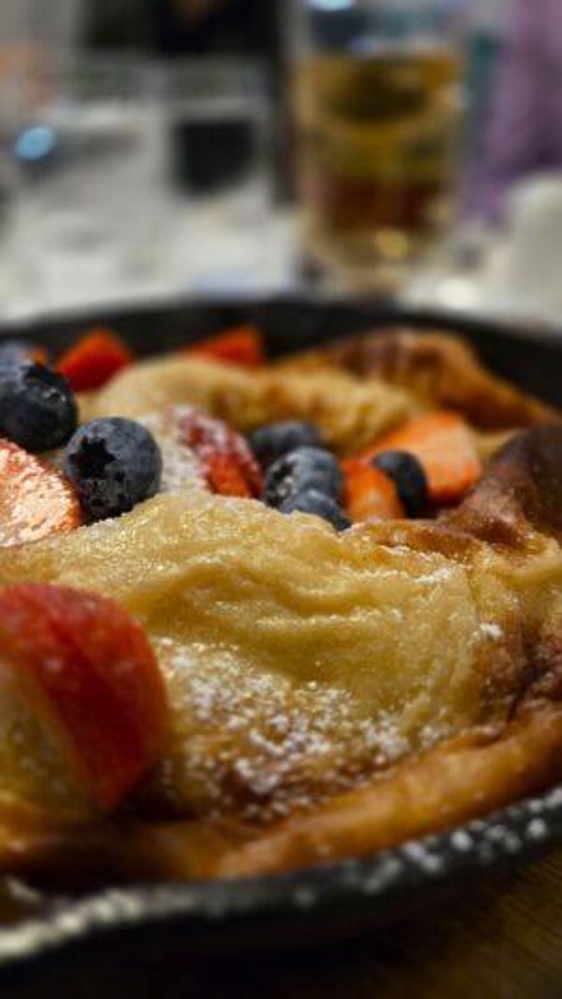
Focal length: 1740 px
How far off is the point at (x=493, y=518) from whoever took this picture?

11.2 inches

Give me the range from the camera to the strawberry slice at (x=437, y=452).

12.9 inches

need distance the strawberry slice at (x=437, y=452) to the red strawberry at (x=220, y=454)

1.7 inches

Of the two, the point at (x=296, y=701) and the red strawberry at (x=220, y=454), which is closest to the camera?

the point at (x=296, y=701)

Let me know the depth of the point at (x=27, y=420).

11.6 inches

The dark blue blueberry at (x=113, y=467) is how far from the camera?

11.1 inches

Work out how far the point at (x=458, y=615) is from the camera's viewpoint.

10.4 inches

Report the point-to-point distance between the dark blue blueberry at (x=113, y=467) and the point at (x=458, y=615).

2.4 inches

